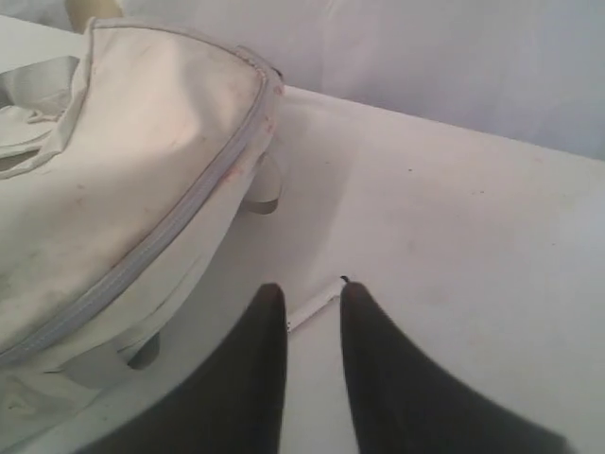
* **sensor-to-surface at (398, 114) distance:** 662 millimeters.
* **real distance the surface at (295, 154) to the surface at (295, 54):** 231 millimeters.
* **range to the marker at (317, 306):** 436 millimeters.
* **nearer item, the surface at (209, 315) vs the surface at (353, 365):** The surface at (353, 365).
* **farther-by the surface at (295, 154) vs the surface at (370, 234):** 78 millimeters.
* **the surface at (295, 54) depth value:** 736 millimeters.
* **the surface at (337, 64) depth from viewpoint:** 725 millimeters.
